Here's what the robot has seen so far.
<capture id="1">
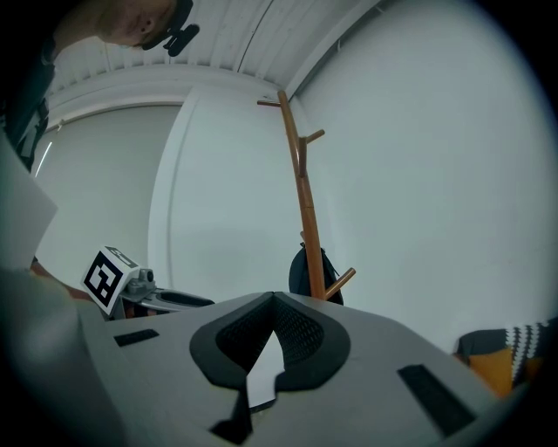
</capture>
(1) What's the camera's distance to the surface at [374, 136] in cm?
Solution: The distance from the camera to the surface at [374, 136] comes out to 53.3 cm.
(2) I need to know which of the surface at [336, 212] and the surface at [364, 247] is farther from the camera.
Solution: Of the surface at [336, 212] and the surface at [364, 247], the one farther from the camera is the surface at [336, 212].
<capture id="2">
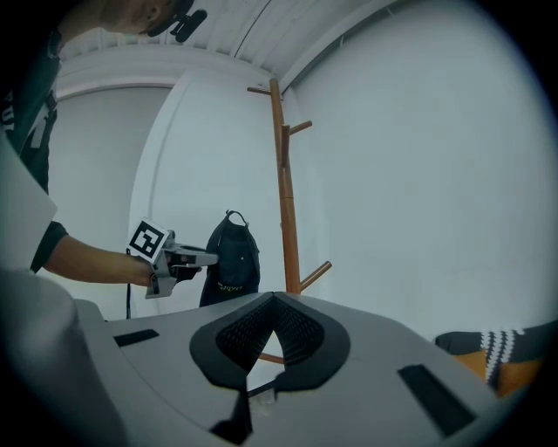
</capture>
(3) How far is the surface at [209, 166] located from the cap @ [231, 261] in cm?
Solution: The estimated distance from the cap @ [231, 261] to the surface at [209, 166] is 54.3 cm.
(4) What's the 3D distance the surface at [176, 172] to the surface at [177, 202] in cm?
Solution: Going straight from the surface at [176, 172] to the surface at [177, 202] covers 15.0 cm.
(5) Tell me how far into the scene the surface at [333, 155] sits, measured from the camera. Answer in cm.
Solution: The surface at [333, 155] appears at a camera distance of 70.3 cm.
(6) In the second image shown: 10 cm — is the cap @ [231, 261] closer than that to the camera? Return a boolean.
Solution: False
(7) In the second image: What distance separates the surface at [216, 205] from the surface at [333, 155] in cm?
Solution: Measured point to point, the surface at [216, 205] and the surface at [333, 155] are 71.2 cm apart.
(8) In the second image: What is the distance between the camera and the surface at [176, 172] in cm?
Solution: The surface at [176, 172] appears at a camera distance of 51.3 cm.
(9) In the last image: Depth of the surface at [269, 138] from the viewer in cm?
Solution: The scene depth at the surface at [269, 138] is 81.8 cm.
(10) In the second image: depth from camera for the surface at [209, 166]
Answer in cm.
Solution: The range from the camera to the surface at [209, 166] is 60.0 cm.
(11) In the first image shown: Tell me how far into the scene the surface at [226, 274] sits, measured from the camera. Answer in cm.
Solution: From the look of it, the surface at [226, 274] is 56.5 cm from the camera.
